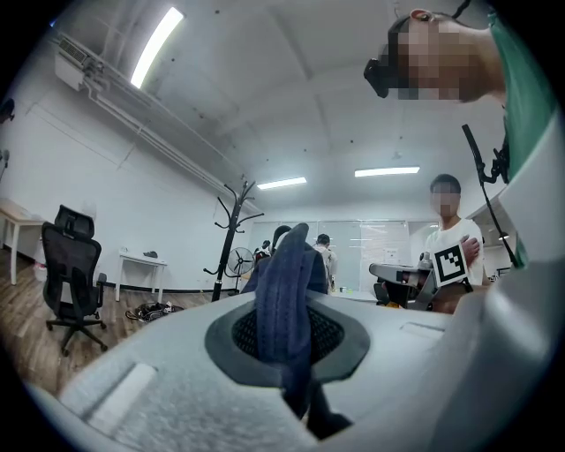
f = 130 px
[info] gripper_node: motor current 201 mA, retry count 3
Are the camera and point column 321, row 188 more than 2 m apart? yes
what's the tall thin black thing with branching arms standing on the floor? it looks like a coat rack.
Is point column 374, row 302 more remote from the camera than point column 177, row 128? no
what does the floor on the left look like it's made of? it looks like wood or wood-look planks.
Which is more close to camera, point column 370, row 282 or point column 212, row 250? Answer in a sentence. In the comparison between point column 370, row 282 and point column 212, row 250, the closer to the camera is point column 370, row 282.
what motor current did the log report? 201 mA
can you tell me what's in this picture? it's a fisheye view of a white-walled room with a dark blue ribbed object up close in the middle, an office chair and coat rack behind it, and several people around, including one leaning in at the top right.
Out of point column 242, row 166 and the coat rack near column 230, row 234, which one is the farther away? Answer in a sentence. Out of point column 242, row 166 and the coat rack near column 230, row 234, the one further from the camera is point column 242, row 166.
